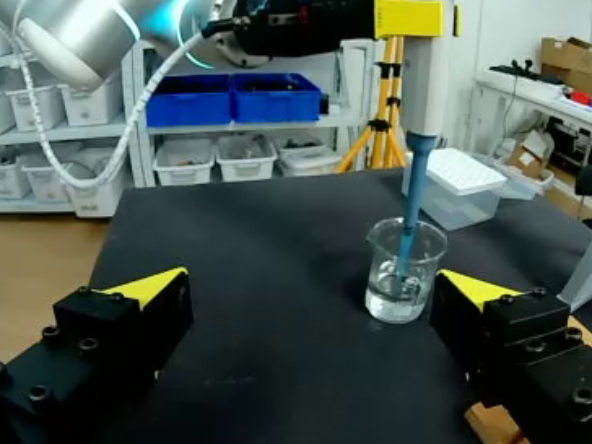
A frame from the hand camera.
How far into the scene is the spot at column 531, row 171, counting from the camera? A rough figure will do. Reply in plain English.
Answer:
Approximately 1.8m.
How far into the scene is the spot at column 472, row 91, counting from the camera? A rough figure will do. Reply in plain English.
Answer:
Approximately 2.3m.
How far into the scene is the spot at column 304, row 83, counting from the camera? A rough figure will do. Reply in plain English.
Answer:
Approximately 1.8m.
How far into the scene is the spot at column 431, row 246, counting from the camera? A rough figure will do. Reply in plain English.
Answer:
Approximately 0.3m.
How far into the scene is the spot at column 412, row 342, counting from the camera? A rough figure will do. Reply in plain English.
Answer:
Approximately 0.3m.
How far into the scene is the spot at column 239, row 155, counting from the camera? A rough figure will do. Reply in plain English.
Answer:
Approximately 2.0m.
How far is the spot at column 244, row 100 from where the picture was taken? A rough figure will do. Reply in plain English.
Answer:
It's roughly 1.5m from the lens.
